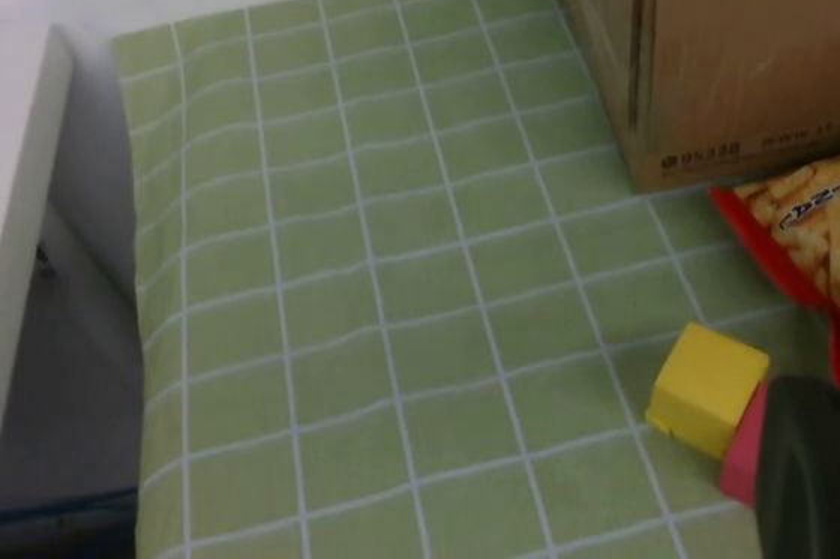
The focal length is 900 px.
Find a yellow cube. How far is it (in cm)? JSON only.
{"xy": [711, 372], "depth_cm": 36.3}
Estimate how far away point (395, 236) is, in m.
0.47
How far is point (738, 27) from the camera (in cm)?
37.8
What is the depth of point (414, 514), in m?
0.38
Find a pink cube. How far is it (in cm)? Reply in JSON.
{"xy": [738, 477], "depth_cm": 34.7}
